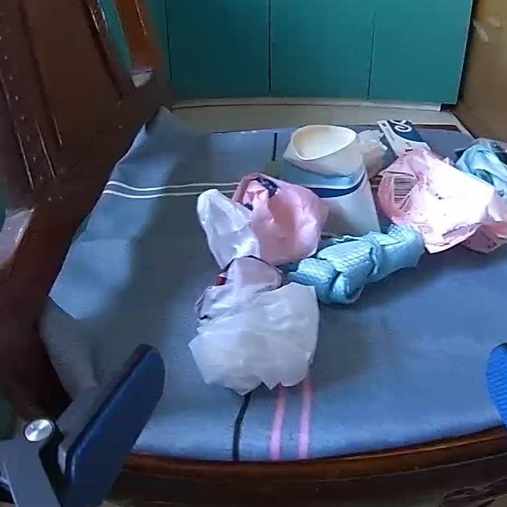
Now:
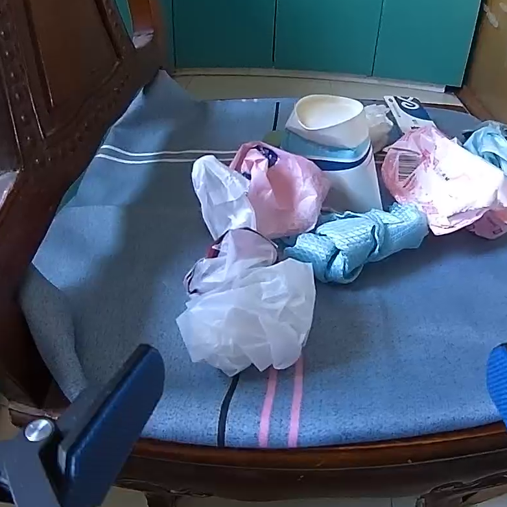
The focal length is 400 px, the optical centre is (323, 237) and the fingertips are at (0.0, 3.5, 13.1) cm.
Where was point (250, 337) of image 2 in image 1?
[259, 357]
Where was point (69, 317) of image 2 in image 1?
[87, 346]
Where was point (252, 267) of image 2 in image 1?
[258, 292]
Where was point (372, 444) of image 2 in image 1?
[380, 453]
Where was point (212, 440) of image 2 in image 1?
[227, 455]
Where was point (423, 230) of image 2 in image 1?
[419, 249]
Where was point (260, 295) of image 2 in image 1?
[267, 318]
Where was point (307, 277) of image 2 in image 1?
[310, 299]
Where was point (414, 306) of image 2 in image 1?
[415, 322]
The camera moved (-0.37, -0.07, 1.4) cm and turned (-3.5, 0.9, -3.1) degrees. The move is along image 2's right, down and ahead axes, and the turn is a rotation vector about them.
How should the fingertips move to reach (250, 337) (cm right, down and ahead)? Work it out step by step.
In image 1: (259, 357)
Lens distortion: too large to triangulate
Depth by eye ≈ 18.4 cm
Right of the camera ≈ -3.5 cm
Down from the camera ≈ 4.8 cm
Offset = (right, down, depth) - fingertips = (-3.5, 4.8, 18.4) - (0.0, 3.5, 13.1) = (-3.5, 1.3, 5.3) cm
Would closing now pinch that exact spot? no
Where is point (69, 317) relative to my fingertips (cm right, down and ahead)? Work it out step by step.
In image 1: (87, 346)
Lens distortion: too large to triangulate
Depth by eye ≈ 18.6 cm
Right of the camera ≈ -14.1 cm
Down from the camera ≈ 4.4 cm
Offset = (right, down, depth) - fingertips = (-14.1, 4.4, 18.6) - (0.0, 3.5, 13.1) = (-14.1, 0.9, 5.5) cm
Would closing now pinch that exact spot? no
